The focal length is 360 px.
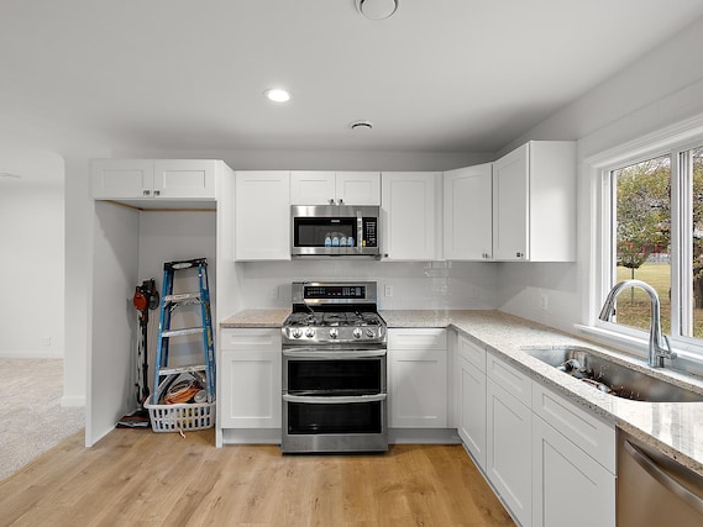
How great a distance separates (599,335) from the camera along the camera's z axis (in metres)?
2.11

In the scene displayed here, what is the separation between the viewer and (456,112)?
2535 millimetres

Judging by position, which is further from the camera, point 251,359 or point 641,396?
point 251,359

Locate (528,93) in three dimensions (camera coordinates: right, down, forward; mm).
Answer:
(1084, -1049, 2250)

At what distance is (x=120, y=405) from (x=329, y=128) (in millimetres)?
2928

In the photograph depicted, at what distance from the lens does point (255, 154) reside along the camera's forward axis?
3359 mm

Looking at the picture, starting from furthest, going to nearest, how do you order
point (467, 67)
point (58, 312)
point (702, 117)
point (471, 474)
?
point (58, 312) > point (471, 474) > point (467, 67) > point (702, 117)

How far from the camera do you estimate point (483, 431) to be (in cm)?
226

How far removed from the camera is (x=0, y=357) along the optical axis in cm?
503

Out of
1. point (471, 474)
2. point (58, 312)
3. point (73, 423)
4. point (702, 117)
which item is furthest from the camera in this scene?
point (58, 312)

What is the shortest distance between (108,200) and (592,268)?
137 inches

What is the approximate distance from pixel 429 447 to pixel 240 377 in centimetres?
153

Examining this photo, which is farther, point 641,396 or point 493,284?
point 493,284

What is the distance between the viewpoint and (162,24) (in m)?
1.56

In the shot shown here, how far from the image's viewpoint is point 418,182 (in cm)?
315

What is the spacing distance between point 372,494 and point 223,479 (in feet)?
3.19

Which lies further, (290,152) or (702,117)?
(290,152)

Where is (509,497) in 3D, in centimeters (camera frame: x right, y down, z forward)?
(83, 123, 192)

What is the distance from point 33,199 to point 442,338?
5840 millimetres

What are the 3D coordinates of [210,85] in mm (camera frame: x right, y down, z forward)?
(-838, -1056, 2126)

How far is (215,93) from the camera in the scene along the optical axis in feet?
7.30

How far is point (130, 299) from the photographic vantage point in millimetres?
3201

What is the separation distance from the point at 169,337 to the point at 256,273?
981 millimetres
